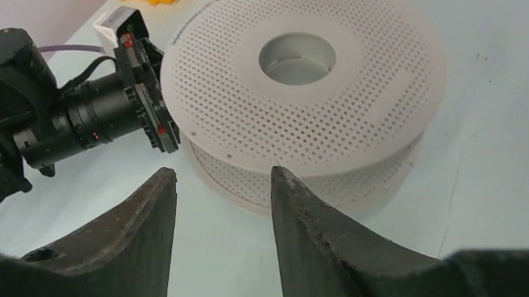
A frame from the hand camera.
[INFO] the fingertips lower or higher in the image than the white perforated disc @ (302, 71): Lower.
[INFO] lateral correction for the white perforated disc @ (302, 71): Right.
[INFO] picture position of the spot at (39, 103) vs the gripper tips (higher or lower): Higher.
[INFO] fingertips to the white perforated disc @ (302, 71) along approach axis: 15.3 cm.
